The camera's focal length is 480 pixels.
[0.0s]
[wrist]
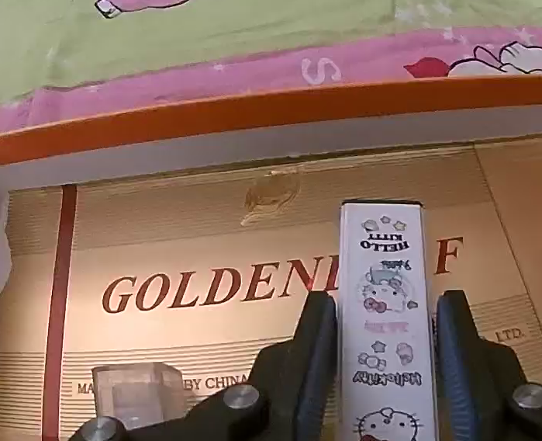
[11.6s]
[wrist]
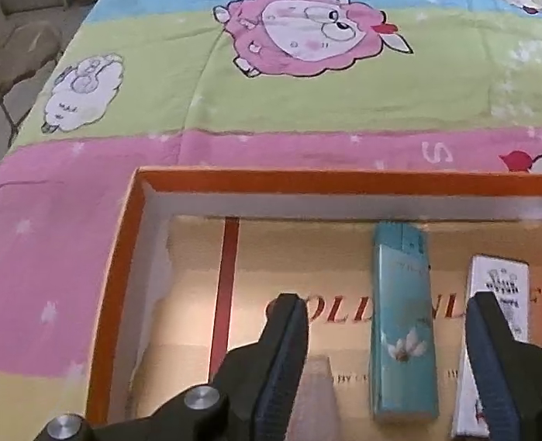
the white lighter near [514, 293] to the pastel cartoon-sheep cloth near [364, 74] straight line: 160 mm
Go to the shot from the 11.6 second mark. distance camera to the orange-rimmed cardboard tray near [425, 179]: 183 mm
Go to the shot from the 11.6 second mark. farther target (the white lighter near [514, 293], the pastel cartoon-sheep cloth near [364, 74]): the pastel cartoon-sheep cloth
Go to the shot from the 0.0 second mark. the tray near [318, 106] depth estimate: 141 mm
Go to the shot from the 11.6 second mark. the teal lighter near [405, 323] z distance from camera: 164 mm
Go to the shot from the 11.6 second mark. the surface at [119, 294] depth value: 172 mm
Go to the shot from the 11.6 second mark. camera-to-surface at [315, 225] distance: 206 mm
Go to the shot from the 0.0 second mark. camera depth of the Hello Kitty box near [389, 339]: 116 mm
